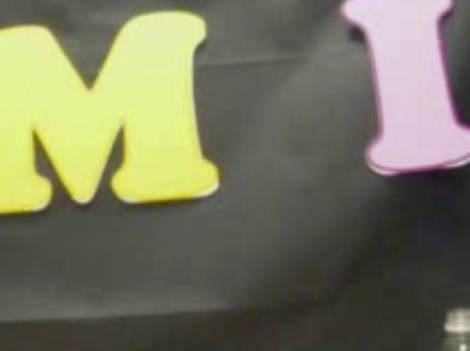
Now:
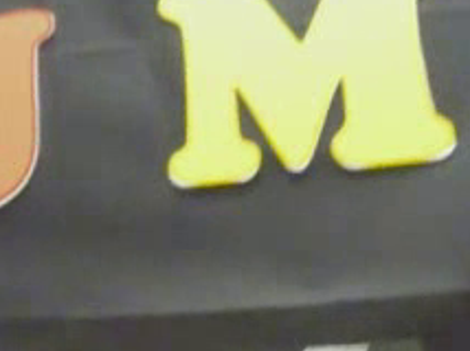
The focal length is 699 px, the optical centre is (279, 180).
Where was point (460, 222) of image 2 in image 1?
[221, 251]
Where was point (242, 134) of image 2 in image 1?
[37, 169]
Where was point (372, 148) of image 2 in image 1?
[146, 185]
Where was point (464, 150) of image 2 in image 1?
[225, 189]
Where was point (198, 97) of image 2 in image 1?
[1, 135]
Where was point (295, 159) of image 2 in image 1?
[81, 192]
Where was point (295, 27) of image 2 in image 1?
[86, 76]
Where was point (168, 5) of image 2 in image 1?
out of view
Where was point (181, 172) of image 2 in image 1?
out of view
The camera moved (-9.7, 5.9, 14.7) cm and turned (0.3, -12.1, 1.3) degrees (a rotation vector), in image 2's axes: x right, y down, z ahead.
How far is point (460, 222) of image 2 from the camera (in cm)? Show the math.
Match in image 1: (221, 251)
Lens distortion: too large to triangulate
Depth ≈ 80.8 cm
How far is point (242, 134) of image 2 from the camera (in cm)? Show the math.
Match in image 1: (37, 169)
Lens distortion: too large to triangulate
Depth ≈ 88.0 cm
